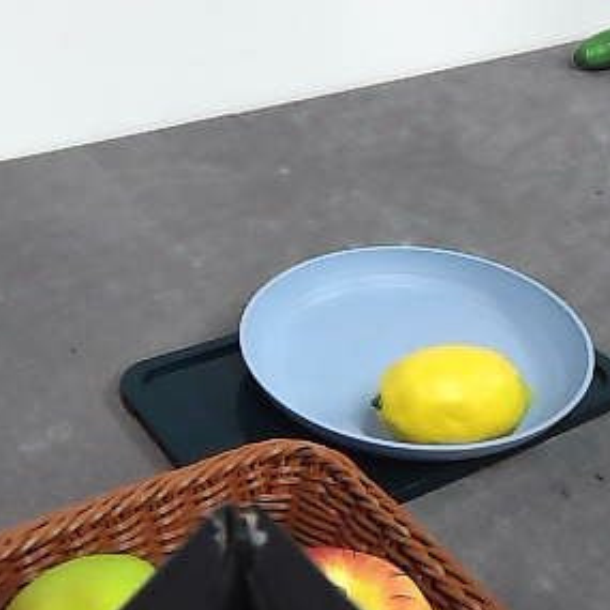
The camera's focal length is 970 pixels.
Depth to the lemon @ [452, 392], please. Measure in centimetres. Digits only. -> 48.4
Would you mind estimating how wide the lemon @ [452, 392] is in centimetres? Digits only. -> 5.2
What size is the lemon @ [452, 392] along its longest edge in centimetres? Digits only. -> 7.7
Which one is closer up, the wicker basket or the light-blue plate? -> wicker basket
